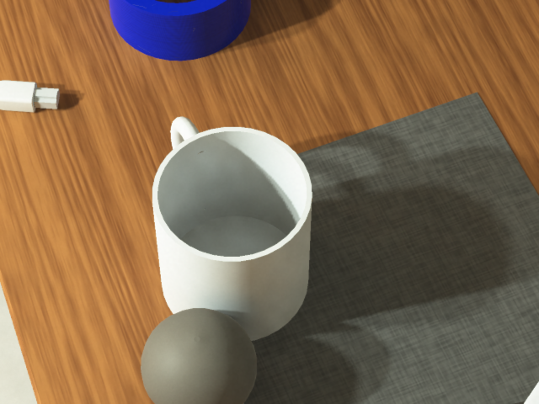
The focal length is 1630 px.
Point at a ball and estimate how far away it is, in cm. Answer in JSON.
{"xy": [199, 359], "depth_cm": 90.0}
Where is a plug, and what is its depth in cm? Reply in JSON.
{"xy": [26, 96], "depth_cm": 105.9}
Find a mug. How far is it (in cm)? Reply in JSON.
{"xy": [233, 217], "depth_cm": 102.0}
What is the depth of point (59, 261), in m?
1.01
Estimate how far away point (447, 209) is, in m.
1.03
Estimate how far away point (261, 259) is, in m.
0.90
